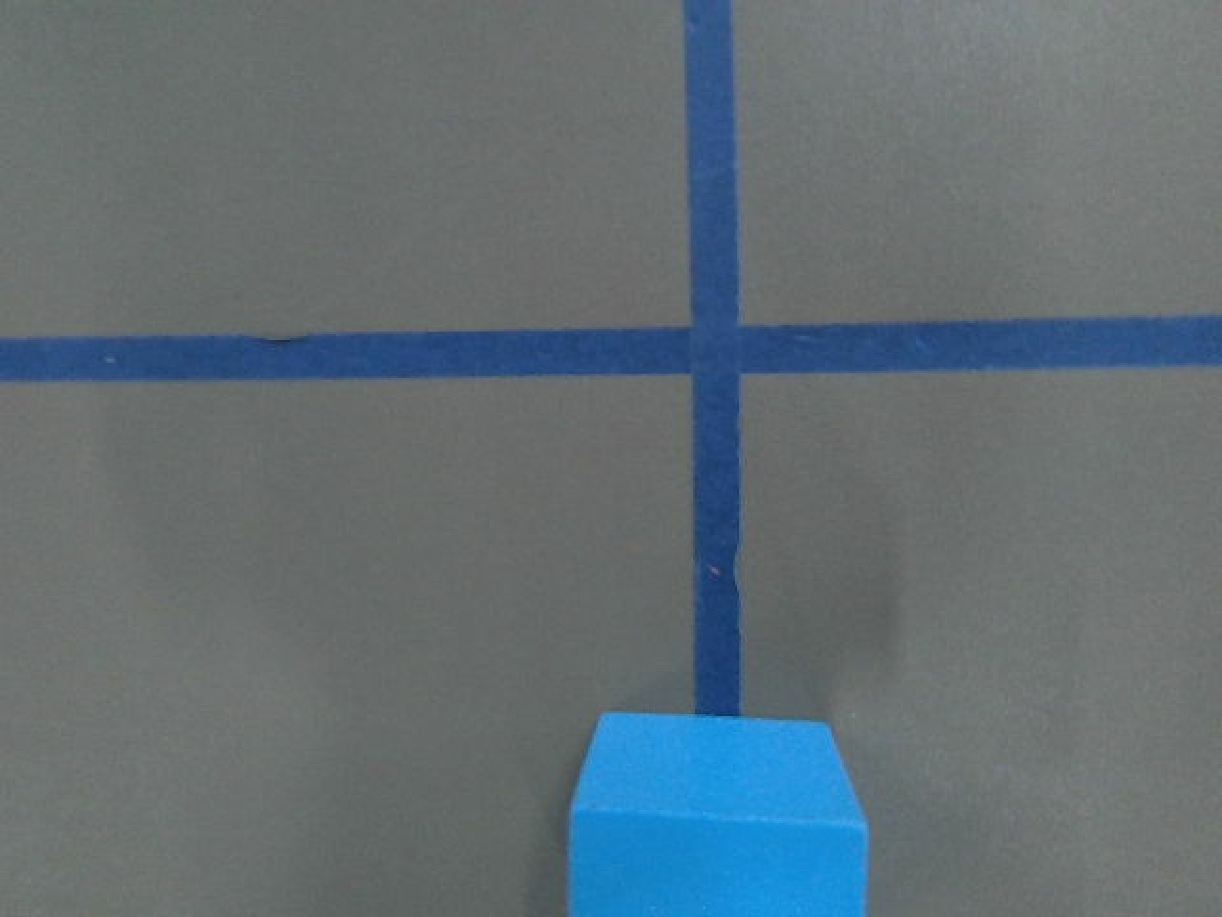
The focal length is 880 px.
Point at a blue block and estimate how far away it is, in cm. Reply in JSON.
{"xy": [711, 816], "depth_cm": 13.3}
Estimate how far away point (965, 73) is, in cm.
18.0
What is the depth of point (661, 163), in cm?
18.4
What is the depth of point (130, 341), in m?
0.199
